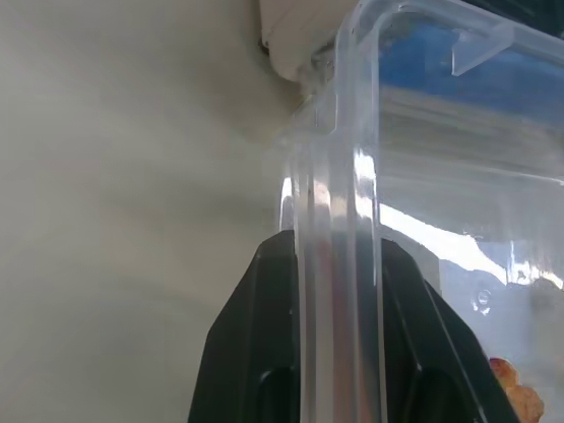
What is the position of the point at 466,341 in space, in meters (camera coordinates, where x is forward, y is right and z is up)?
(0.064, 0.030, -0.021)

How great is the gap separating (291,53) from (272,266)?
0.145 m

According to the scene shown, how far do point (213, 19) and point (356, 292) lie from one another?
168mm

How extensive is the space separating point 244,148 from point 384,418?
14.0cm

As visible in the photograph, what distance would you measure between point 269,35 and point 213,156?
69 millimetres

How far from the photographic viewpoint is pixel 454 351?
0.199 feet

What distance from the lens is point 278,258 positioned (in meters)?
0.078

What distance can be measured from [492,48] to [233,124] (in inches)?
4.65

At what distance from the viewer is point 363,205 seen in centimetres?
7.8

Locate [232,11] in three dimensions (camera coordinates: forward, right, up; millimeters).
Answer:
(197, -25, 99)

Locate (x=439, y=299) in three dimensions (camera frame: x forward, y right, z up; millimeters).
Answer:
(72, 29, -16)

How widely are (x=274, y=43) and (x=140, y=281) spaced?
127 mm

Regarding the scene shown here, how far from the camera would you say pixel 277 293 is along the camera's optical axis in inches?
2.76

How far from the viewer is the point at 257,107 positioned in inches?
7.61

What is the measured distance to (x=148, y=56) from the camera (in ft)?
0.585

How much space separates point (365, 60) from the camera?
0.081 m

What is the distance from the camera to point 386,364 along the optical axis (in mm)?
68

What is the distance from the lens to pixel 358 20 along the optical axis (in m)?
0.082
